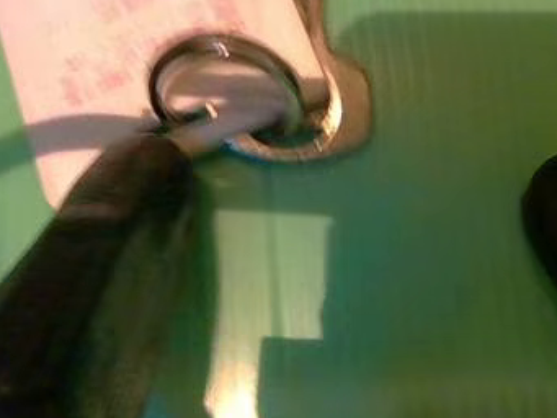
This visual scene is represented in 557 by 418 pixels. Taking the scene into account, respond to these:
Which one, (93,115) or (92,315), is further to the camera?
(93,115)

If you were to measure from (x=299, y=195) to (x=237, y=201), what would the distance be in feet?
0.033

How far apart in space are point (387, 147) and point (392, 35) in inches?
0.77

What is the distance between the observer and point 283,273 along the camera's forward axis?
0.105 meters

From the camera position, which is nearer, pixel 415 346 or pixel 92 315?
pixel 92 315

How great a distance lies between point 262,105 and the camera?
96mm

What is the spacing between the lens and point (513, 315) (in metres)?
0.099

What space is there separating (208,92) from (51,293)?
0.042 meters

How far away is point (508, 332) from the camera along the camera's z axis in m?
0.099

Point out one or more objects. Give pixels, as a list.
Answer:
- silver ring (229, 95)

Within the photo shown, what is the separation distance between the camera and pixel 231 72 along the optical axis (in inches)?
3.78

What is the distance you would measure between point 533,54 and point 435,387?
0.183 ft

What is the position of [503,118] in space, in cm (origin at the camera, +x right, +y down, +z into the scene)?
(3.7, -1.5, 10.5)

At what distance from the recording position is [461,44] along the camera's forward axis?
10.8 cm

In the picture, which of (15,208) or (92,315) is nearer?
(92,315)

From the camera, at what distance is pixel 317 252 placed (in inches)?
4.12

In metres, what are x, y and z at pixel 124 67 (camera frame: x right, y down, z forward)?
(-0.025, -0.023, 0.108)

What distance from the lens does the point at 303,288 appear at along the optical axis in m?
0.104
